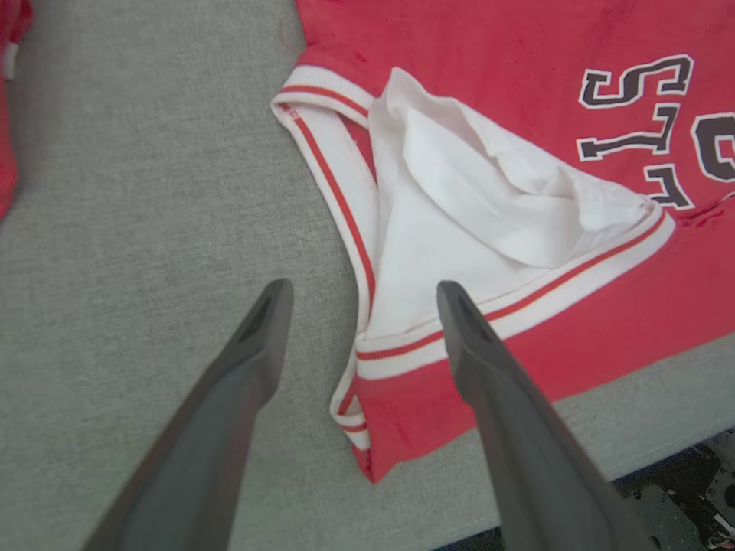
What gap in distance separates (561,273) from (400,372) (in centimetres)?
8.4

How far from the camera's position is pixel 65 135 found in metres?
0.156

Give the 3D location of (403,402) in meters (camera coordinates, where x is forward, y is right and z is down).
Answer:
(0.155, 0.015, 0.053)

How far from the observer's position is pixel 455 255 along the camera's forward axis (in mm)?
156

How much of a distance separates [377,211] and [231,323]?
0.077 meters

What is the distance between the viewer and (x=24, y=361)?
0.144 metres

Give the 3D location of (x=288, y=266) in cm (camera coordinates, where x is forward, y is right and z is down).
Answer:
(16.0, -3.3, -0.4)

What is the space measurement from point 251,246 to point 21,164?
10.2cm

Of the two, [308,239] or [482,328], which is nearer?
[482,328]

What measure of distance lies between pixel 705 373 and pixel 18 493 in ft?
1.029

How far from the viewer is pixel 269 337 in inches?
3.34

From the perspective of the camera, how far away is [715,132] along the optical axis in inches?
7.74

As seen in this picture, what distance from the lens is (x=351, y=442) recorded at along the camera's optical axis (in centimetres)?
15.6

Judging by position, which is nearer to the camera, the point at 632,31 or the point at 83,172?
the point at 83,172

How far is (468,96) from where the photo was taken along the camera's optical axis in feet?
0.580

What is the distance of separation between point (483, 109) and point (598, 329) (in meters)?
0.119

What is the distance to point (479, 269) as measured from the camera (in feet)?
0.518

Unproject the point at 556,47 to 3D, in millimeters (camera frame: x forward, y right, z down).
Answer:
(187, 100, -120)

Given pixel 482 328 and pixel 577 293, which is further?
pixel 577 293

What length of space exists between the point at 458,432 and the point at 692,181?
0.607 ft

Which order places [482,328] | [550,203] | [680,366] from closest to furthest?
1. [482,328]
2. [550,203]
3. [680,366]

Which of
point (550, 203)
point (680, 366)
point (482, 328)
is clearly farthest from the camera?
point (680, 366)

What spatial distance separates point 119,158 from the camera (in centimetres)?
15.7
